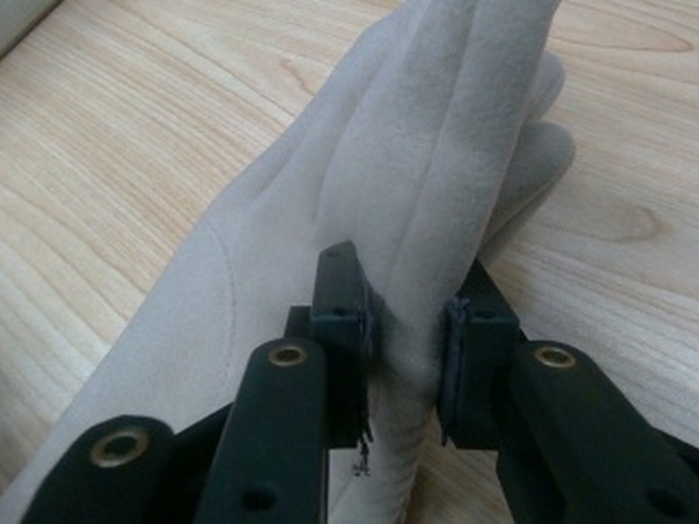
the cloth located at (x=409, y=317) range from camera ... 3.4 in
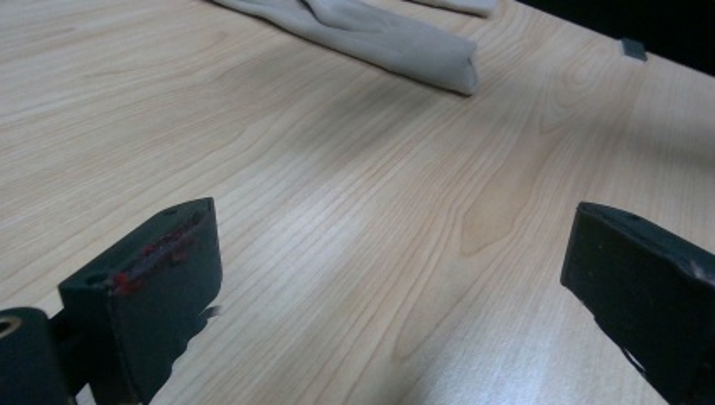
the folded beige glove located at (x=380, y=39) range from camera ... 11.0 in
